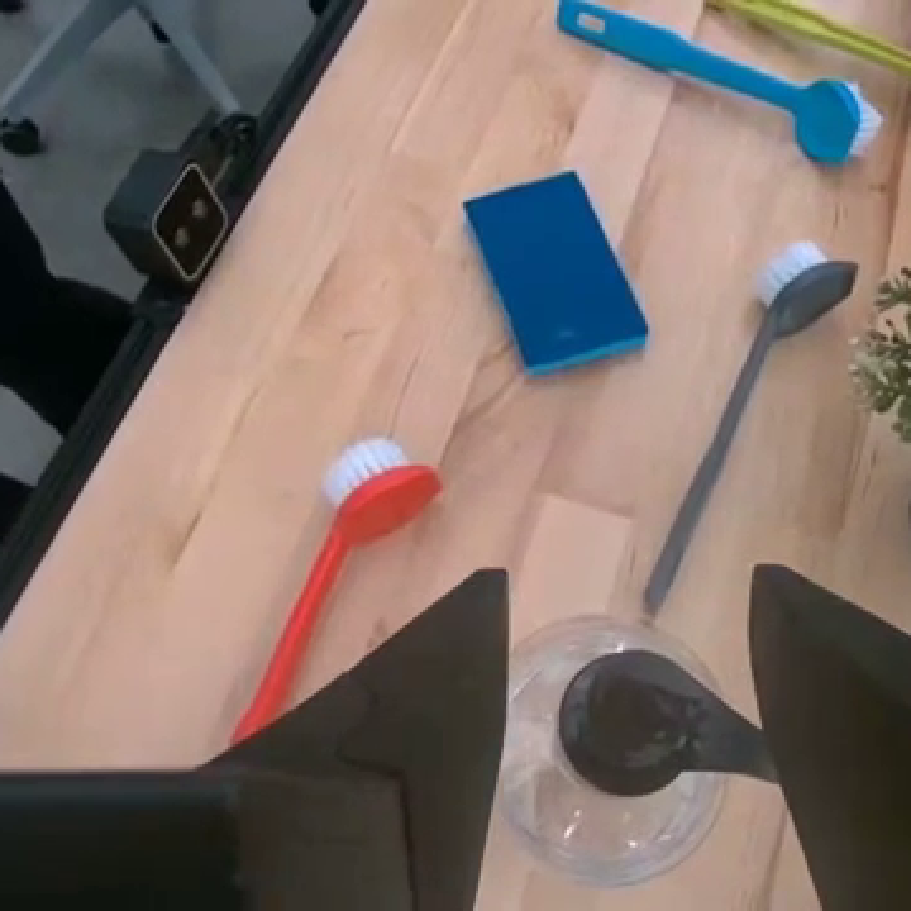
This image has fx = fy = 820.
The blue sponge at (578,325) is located 0.302 m from the end effector's fingertips.
